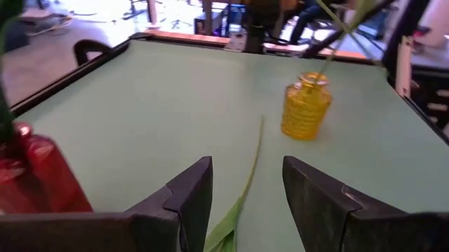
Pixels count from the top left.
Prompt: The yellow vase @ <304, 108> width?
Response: Looks like 64mm.

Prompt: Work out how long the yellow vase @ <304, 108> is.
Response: Around 105mm long.

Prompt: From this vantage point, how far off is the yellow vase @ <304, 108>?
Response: I'd estimate 339mm.

